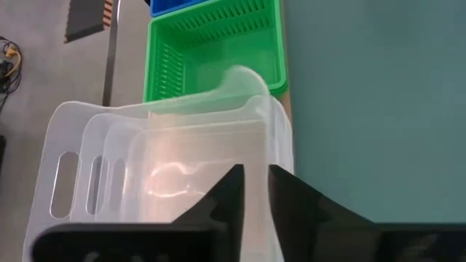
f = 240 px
Q: To point directly at the green basket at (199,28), which way does the arm need to shift in the wrist camera view, upward or downward?
A: up
Q: How much do the fingers need to go left or right to get in line with the green basket?
A: left: 0.059 meters
Q: Along the approach vector, what's the offset from the TCP to the green basket?
A: approx. 0.250 meters
